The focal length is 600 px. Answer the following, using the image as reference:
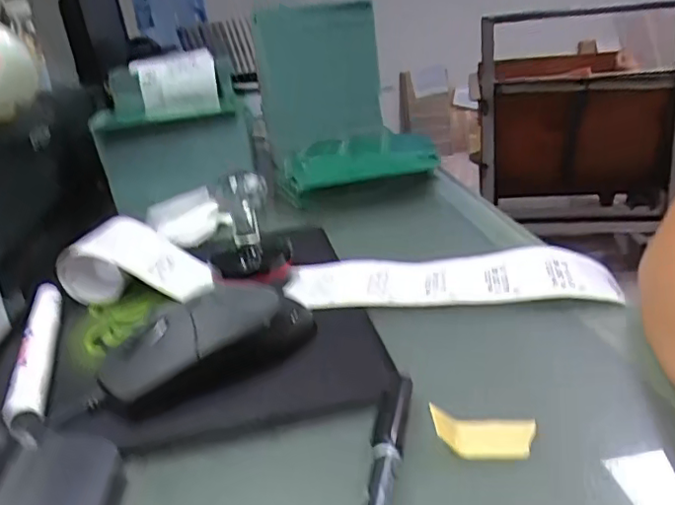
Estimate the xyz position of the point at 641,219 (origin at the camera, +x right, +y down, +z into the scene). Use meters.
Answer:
(0.926, -0.101, 1.812)

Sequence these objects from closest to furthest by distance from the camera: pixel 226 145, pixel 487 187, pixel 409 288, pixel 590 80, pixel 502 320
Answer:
pixel 502 320 < pixel 409 288 < pixel 226 145 < pixel 590 80 < pixel 487 187

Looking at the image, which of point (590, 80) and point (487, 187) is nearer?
point (590, 80)

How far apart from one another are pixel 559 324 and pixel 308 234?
0.225m

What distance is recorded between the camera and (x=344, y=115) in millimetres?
755

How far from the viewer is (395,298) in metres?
0.363

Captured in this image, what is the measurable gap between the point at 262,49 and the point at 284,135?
16.3 cm

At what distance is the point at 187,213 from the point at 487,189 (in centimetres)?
160.7

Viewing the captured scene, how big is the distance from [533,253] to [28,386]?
296 millimetres

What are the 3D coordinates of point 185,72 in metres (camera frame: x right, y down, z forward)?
(-0.160, -0.189, 0.625)

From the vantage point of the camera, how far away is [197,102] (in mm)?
634

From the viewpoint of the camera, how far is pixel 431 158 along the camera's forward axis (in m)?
0.582

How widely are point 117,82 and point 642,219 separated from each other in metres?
1.655

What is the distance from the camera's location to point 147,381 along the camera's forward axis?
27.6 centimetres

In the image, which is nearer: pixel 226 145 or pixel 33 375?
pixel 33 375

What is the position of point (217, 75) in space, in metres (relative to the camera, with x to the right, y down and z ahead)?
(-0.130, -0.192, 0.647)

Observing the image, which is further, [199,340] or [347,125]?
[347,125]

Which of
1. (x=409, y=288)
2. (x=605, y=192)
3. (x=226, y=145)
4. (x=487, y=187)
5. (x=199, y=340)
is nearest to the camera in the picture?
(x=199, y=340)

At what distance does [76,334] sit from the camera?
1.192ft

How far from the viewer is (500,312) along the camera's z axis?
34.0 cm

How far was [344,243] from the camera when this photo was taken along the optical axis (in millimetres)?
558

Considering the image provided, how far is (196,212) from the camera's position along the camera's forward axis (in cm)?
48.9

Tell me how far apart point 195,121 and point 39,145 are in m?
0.128
